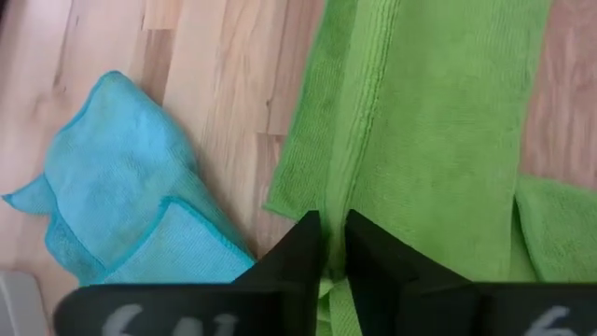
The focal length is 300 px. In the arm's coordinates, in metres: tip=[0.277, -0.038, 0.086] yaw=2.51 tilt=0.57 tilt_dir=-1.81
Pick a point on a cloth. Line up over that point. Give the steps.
Cloth: pixel (401, 152)
Spot straight below the gripper: (352, 223)
Error right in the picture ≈ 0.032 m
Error up in the picture ≈ 0.041 m
Picture right, in the arm's axes = (cos(yaw), sin(yaw)) = (cos(2.51), sin(2.51)) = (-0.807, 0.590)
Picture up, in the arm's axes = (-sin(yaw), cos(yaw)) = (-0.590, -0.807)
Move = error right · picture right + error up · picture up = 0.032 · (-0.807, 0.590) + 0.041 · (-0.590, -0.807) = (-0.050, -0.014) m
Goal = tip + move = (0.277, -0.038) + (-0.050, -0.014) = (0.227, -0.052) m
Length of the move = √((-0.050)² + (-0.014)²) = 0.052 m
Lined up before moving (within 0.02 m)? 0.052 ≥ 0.02, so no
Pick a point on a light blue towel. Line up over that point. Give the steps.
Light blue towel: pixel (142, 230)
Spot straight below the gripper: (352, 223)
Error right in the picture ≈ -0.147 m
Error up in the picture ≈ -0.004 m
Picture right, in the arm's axes = (cos(yaw), sin(yaw)) = (cos(2.51), sin(2.51)) = (-0.807, 0.590)
Picture up, in the arm's axes = (-sin(yaw), cos(yaw)) = (-0.590, -0.807)
Move = error right · picture right + error up · picture up = -0.147 · (-0.807, 0.590) + (-0.004) · (-0.590, -0.807) = (0.121, -0.084) m
Goal = tip + move = (0.277, -0.038) + (0.121, -0.084) = (0.398, -0.122) m
Length of the move = √(0.121² + (-0.084)²) = 0.147 m
Lined up before moving (within 0.02 m)? 0.147 ≥ 0.02, so no
